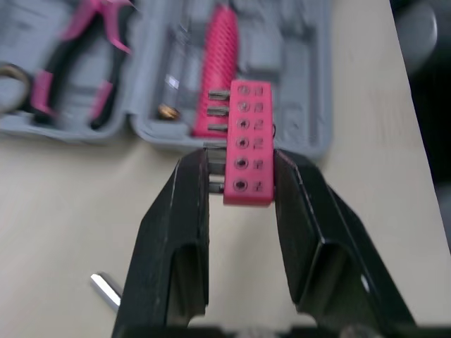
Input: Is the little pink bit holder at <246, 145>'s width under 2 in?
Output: yes
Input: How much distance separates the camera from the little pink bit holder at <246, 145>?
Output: approximately 3.7 in
